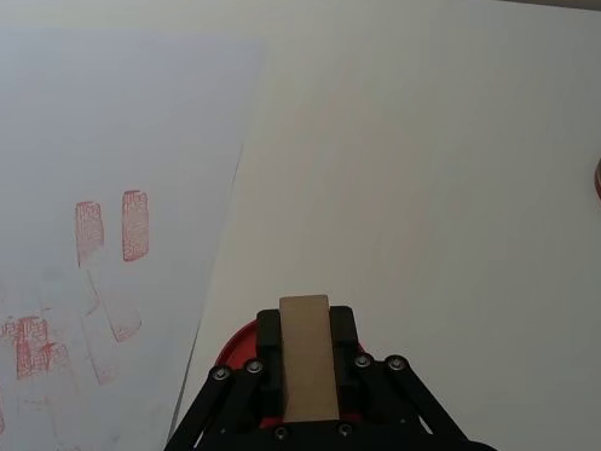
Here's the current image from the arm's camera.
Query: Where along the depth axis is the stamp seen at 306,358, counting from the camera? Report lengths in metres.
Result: roughly 0.153 m
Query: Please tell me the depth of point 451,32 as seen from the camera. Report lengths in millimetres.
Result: roughly 335 mm
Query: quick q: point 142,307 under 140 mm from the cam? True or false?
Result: false
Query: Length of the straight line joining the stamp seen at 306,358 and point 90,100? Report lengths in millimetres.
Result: roughly 241 mm
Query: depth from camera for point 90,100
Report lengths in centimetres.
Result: roughly 30.5 cm
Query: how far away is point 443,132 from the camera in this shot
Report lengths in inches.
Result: roughly 11.6 in
